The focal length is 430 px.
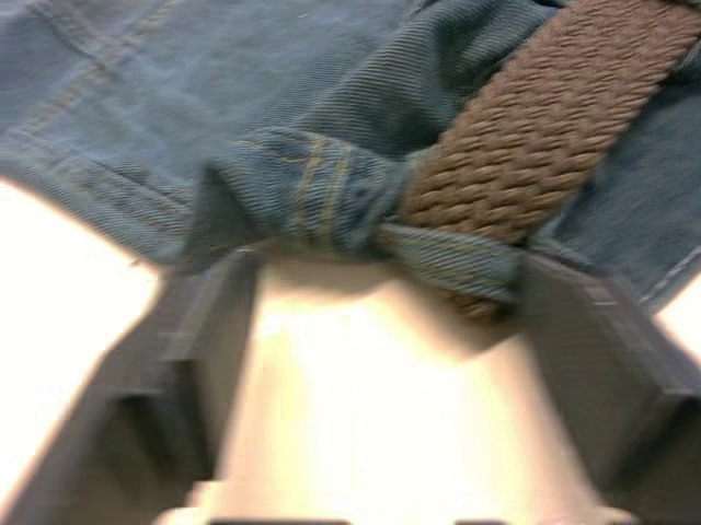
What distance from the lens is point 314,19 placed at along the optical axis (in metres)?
0.185

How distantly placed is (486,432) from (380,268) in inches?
1.95

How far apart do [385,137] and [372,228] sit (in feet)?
0.096

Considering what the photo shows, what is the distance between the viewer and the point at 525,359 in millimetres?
102

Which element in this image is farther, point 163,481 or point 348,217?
point 348,217

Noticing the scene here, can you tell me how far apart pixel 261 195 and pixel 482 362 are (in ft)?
0.226

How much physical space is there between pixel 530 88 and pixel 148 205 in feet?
0.396

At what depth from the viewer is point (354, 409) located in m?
0.105

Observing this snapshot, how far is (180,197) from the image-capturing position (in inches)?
5.54

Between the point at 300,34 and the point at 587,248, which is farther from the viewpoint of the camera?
the point at 300,34

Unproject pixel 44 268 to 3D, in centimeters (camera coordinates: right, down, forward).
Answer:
(-10.7, 0.4, 15.1)

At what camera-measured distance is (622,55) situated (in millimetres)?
110

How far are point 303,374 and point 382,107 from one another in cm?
7.5

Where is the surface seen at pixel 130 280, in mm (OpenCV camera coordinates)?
(-70, 7, 139)

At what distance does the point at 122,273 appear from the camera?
0.141 metres

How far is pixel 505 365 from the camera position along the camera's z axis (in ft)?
0.334

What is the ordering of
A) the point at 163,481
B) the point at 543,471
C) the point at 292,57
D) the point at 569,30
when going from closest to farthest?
the point at 163,481 < the point at 543,471 < the point at 569,30 < the point at 292,57

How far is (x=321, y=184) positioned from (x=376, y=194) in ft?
0.046

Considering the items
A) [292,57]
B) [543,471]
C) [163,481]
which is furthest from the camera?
[292,57]

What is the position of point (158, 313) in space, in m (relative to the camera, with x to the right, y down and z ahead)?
(-0.030, 0.009, 0.068)

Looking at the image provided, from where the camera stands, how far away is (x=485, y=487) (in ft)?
0.299

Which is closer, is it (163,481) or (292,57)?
(163,481)

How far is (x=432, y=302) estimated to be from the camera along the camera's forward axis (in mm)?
113
